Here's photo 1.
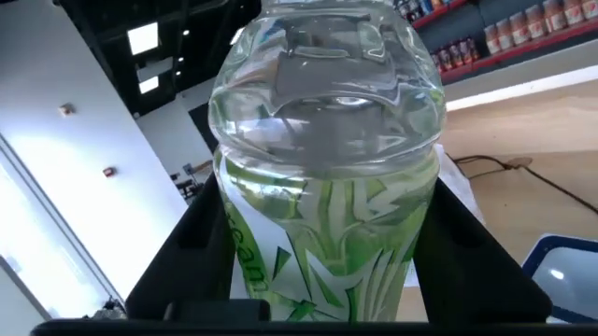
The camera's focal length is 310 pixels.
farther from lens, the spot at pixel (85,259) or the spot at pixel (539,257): the spot at pixel (85,259)
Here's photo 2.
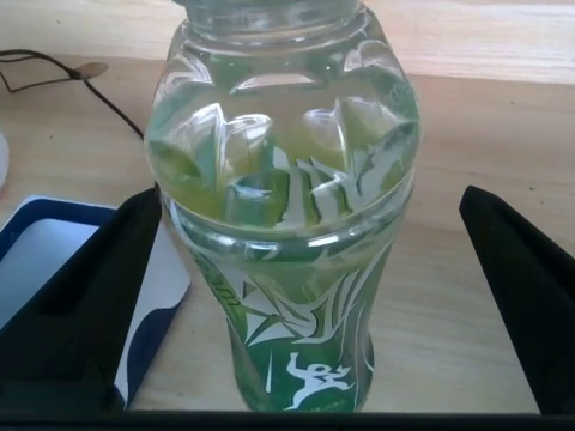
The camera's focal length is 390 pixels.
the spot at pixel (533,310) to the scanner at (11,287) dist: 0.2 metres
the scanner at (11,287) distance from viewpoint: 0.2 metres
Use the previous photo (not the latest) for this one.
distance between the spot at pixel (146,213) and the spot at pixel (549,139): 2.9 metres
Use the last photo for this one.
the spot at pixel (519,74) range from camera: 0.4 metres
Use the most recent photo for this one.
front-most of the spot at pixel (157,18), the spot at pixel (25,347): the spot at pixel (25,347)
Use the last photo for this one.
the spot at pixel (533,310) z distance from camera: 0.1 metres
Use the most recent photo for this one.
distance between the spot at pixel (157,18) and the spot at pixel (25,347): 0.4 metres
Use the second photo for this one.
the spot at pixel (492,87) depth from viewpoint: 0.4 metres
